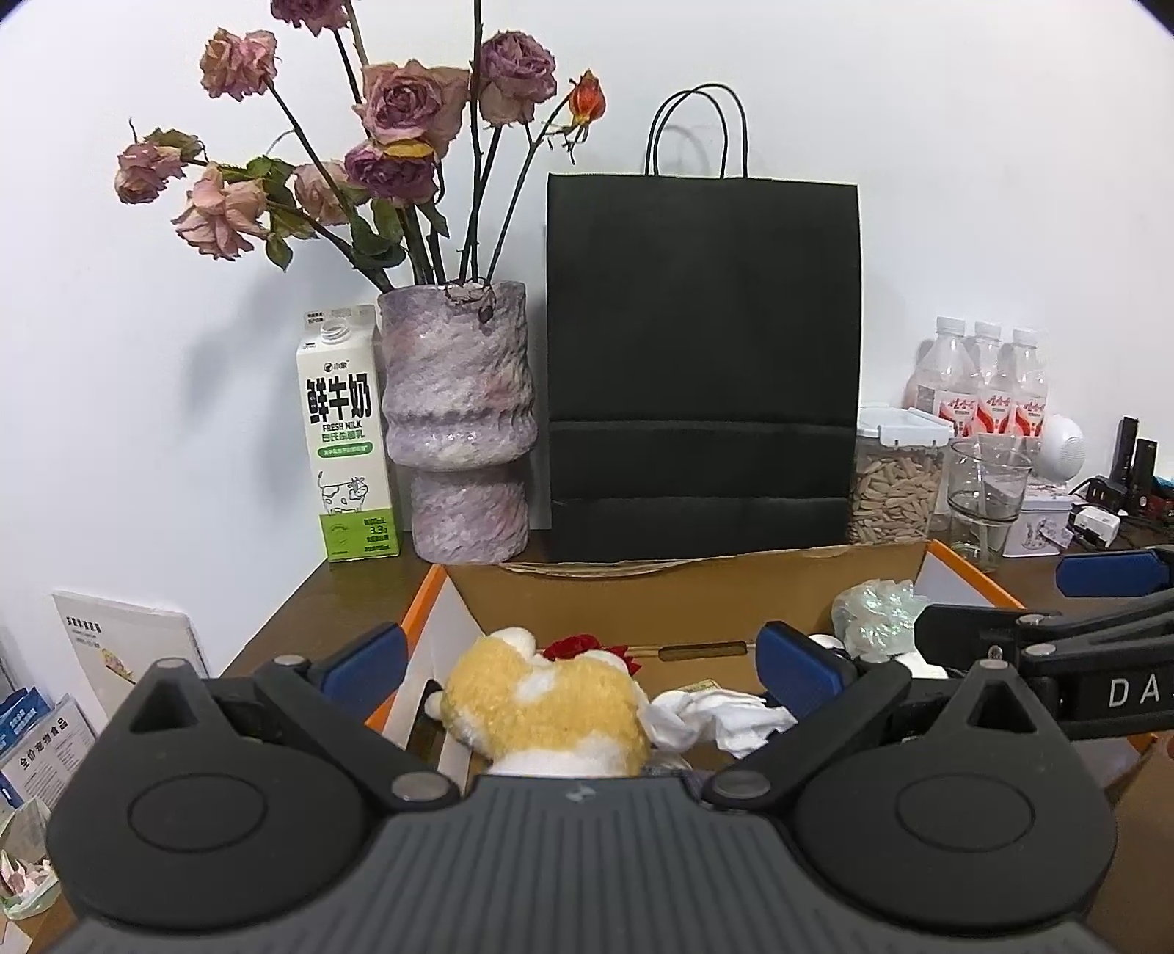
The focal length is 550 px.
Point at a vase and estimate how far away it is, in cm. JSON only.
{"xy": [458, 389], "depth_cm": 40.8}
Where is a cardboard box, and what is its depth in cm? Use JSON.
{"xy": [687, 607], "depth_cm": 33.3}
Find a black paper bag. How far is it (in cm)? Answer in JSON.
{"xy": [703, 306], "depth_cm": 40.0}
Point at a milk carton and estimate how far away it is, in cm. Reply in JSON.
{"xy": [336, 352], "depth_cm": 43.1}
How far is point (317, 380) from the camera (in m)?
0.434
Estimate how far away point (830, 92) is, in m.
0.413
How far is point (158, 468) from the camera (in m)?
0.579
